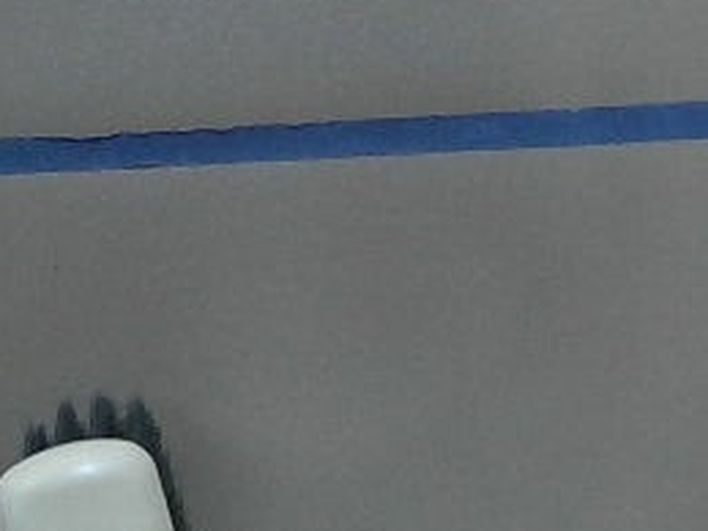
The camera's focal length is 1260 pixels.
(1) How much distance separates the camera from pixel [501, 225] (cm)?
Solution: 34.4 centimetres
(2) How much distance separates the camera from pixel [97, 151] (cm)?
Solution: 33.5 centimetres
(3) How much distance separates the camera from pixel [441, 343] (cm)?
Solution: 34.3 centimetres
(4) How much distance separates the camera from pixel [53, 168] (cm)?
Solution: 33.4 centimetres
